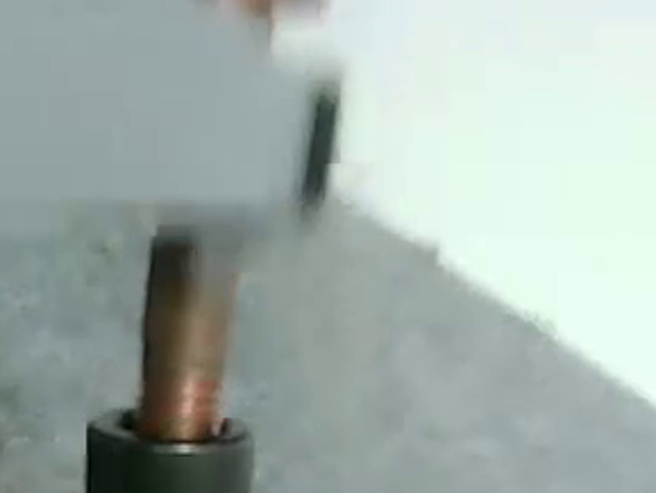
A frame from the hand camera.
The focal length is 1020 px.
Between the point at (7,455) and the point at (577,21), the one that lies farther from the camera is the point at (577,21).
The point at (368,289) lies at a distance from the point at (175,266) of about 13.1 inches.
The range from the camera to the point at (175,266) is 4.3 inches.
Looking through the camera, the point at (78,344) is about 12.6 inches away.
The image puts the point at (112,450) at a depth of 4.3 inches.
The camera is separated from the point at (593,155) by 17.9 inches.
